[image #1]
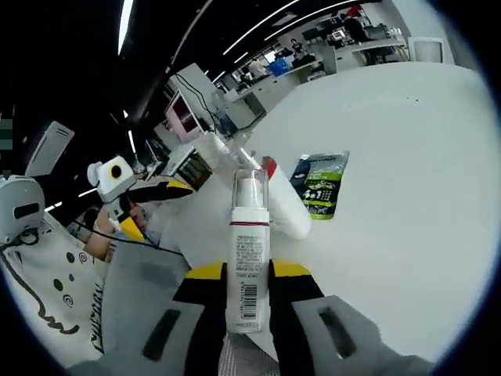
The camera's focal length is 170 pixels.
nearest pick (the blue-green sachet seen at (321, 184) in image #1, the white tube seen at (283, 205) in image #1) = The white tube
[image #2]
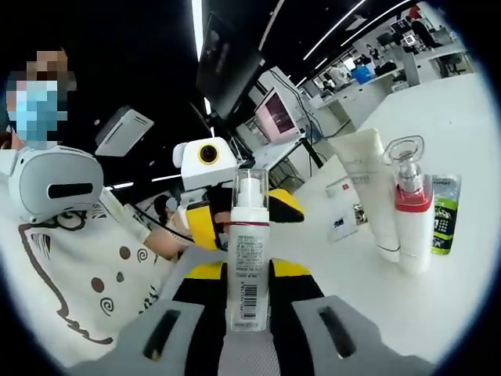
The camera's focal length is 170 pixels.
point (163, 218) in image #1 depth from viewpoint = 1.499 m
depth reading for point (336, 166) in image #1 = 0.277 m
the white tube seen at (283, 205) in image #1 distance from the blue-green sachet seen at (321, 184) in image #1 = 0.127 m
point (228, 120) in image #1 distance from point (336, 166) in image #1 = 4.044 m
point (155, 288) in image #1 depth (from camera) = 0.250 m
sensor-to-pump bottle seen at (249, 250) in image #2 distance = 0.100 m
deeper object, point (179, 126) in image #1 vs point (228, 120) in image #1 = Point (228, 120) in image #1
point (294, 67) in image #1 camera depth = 2.014 m
